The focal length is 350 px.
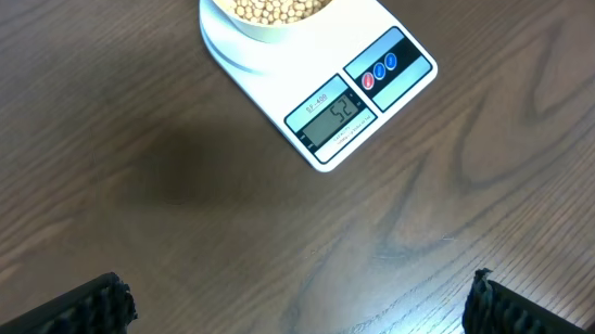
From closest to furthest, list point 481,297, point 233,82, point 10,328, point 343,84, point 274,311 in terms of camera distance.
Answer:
point 10,328, point 481,297, point 274,311, point 343,84, point 233,82

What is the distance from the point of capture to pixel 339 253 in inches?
12.25

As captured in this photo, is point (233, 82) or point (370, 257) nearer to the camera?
point (370, 257)

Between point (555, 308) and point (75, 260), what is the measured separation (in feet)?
1.40

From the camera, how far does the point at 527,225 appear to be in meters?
0.31

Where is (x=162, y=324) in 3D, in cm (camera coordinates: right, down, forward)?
(-11.7, 13.7, 30.2)

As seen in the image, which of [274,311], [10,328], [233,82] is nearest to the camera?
[10,328]

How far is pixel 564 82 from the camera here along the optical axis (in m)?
0.34

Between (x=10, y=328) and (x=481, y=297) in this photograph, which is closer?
(x=10, y=328)

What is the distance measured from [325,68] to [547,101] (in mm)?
218

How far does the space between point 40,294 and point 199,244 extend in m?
0.15

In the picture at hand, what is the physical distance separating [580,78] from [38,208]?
1.749 feet

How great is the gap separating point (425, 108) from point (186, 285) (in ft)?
0.90

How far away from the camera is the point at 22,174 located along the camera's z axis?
1.100 feet

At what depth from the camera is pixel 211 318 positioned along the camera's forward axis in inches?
11.90

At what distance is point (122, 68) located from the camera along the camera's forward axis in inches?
14.03

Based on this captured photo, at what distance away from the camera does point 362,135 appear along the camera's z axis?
319 millimetres

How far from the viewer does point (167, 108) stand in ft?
1.13

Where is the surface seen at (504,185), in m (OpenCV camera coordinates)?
(0.190, 0.018, 0.320)

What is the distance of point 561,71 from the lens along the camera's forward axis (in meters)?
0.34

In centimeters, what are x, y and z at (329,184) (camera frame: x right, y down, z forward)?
(2.9, 1.7, 32.5)

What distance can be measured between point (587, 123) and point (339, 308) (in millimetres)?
292

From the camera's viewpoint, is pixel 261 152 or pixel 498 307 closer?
pixel 498 307
